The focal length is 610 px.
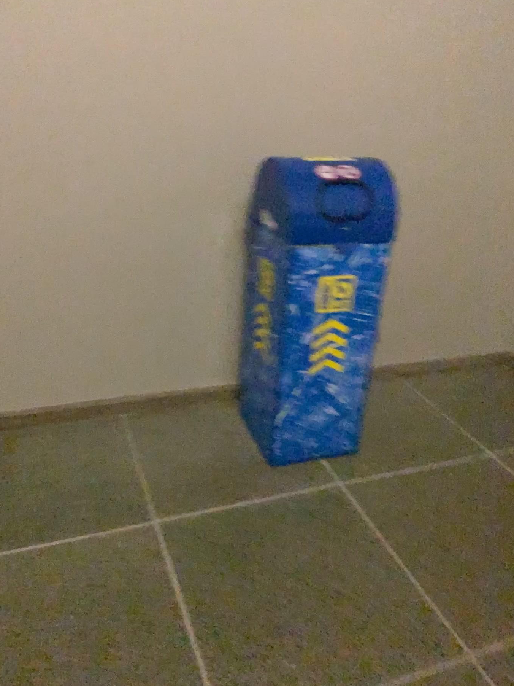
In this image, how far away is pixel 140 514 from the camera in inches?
78.0

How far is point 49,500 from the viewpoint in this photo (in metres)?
2.02

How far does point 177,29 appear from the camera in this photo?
201cm

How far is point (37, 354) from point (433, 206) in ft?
5.88

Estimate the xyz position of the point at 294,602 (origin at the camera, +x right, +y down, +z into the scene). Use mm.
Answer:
(105, 727, 1707)

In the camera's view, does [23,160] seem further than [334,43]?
No

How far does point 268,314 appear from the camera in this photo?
2.04 metres

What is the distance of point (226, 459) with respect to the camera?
228 centimetres

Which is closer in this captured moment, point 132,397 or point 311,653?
point 311,653

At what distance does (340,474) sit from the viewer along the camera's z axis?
2.25m

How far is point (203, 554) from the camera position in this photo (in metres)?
1.85

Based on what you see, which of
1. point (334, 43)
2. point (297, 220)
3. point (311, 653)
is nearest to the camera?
point (311, 653)

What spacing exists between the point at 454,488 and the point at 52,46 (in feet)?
6.63

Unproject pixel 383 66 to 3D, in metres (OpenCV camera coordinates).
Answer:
(0.48, -1.06, 2.33)

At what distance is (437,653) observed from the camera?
1.58 metres

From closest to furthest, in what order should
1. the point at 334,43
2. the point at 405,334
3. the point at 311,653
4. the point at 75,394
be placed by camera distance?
1. the point at 311,653
2. the point at 334,43
3. the point at 75,394
4. the point at 405,334

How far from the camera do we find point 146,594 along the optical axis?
5.58ft

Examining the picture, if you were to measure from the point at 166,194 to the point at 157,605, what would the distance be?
4.56 feet

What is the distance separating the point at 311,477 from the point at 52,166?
1418mm

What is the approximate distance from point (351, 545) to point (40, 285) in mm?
1408

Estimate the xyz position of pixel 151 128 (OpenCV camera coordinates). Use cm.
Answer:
(-37, -75, 212)

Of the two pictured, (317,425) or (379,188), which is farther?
(317,425)

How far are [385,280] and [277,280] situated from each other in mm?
973
